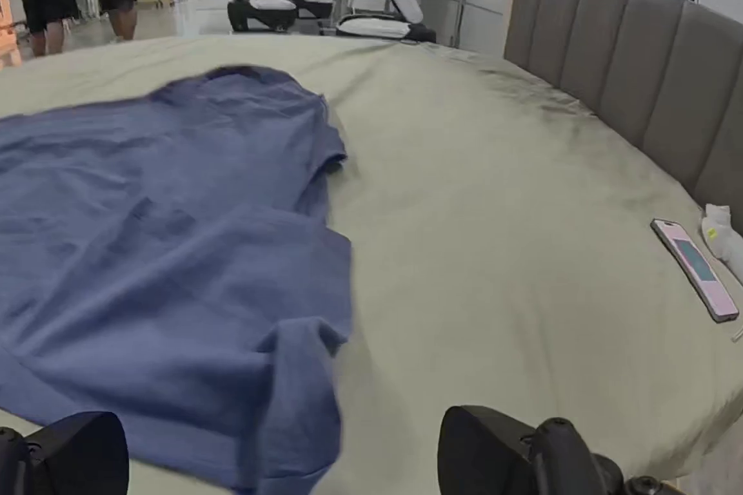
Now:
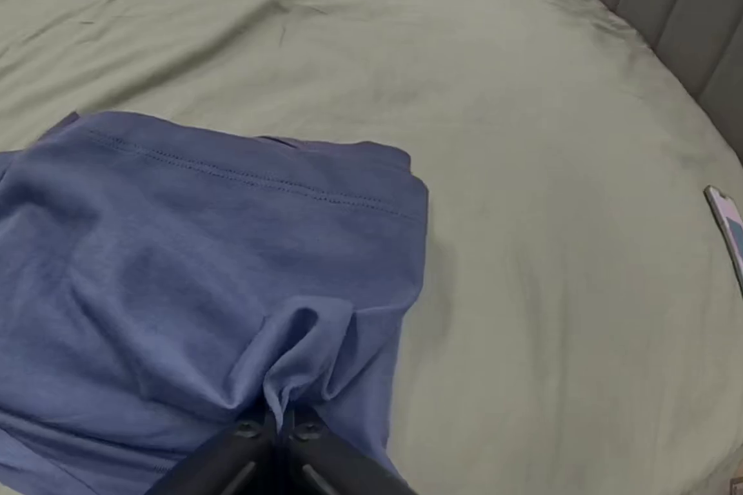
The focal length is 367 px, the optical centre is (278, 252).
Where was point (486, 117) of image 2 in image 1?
[463, 211]
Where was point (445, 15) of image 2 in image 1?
[419, 128]
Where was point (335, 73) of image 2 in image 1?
[349, 191]
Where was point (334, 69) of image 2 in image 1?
[348, 188]
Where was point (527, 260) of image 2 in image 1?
[508, 307]
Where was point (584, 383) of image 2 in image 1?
[566, 381]
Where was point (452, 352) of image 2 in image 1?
[469, 373]
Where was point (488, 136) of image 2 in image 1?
[467, 226]
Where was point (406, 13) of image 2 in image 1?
[389, 132]
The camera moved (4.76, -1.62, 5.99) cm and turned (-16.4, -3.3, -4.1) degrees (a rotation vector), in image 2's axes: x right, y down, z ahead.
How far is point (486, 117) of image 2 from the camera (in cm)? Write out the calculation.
Match in image 1: (463, 211)
Lens distortion: too large to triangulate
Estimated depth ~ 20.3 cm
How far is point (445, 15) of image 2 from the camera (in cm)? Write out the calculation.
Match in image 1: (419, 128)
Lens distortion: too large to triangulate
Estimated depth ~ 28.9 cm
